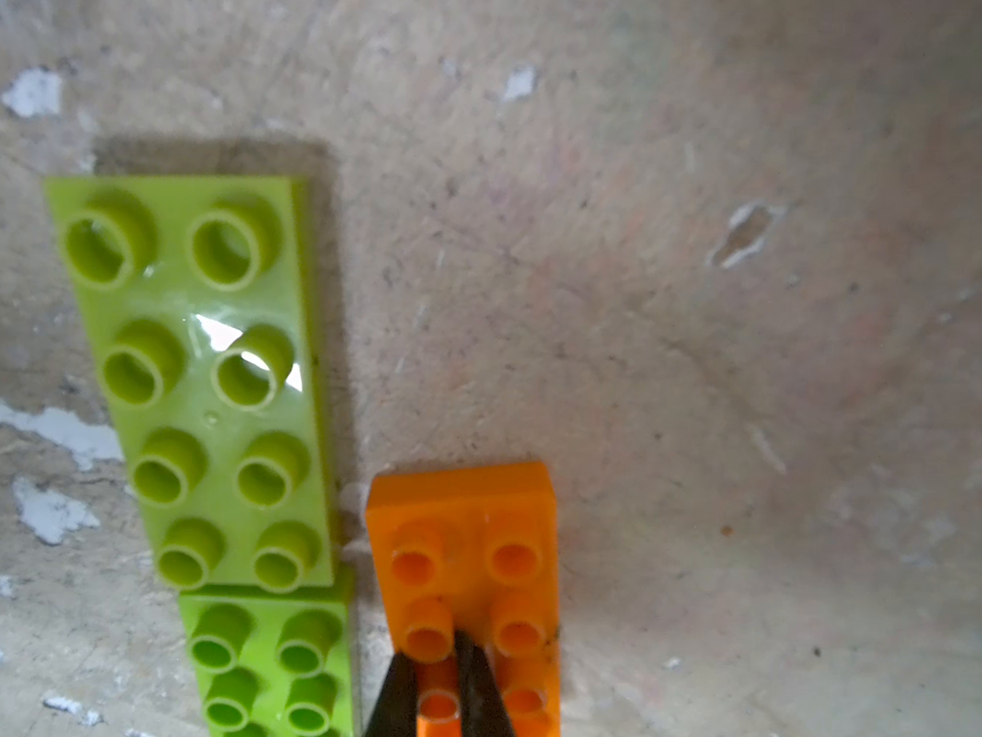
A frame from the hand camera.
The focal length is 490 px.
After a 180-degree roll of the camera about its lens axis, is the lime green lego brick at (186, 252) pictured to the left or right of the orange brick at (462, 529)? right
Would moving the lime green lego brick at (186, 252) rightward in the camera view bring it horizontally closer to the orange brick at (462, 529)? yes
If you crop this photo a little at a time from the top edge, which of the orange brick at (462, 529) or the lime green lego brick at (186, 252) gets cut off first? the lime green lego brick
